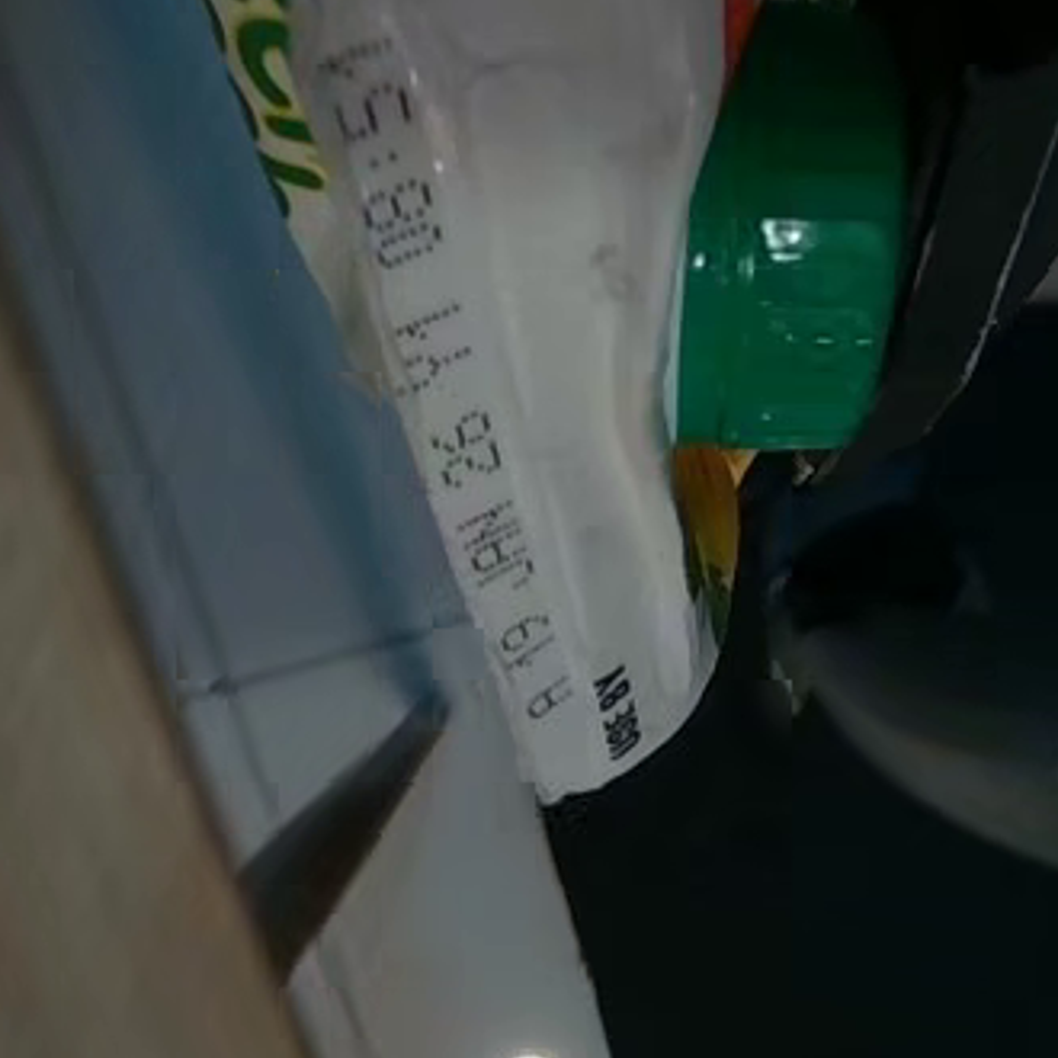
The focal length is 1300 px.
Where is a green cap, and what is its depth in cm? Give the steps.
Location: (796, 213)
Edges: (689, 216), (903, 239)
Size in the image = sqrt((903 - 689)**2 + (239 - 216)**2) = 215 px
True size ~ 1.2 cm
Distance = focal length * true size / size in the image = 1300 * 1.2 / 215 = 7.3 cm
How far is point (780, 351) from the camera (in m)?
0.075
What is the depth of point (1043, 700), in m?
0.428
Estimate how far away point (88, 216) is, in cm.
88.2
